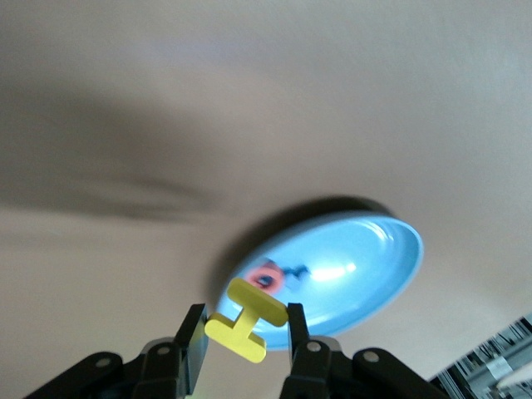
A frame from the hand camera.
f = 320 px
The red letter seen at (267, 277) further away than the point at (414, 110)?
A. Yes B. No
A
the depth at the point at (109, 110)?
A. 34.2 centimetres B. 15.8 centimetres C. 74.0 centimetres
B
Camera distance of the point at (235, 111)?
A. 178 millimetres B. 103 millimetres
A
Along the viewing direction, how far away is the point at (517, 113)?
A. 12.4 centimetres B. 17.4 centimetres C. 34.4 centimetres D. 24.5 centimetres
D
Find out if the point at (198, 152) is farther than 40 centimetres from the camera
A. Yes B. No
B
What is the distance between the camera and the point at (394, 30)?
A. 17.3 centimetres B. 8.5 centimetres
A
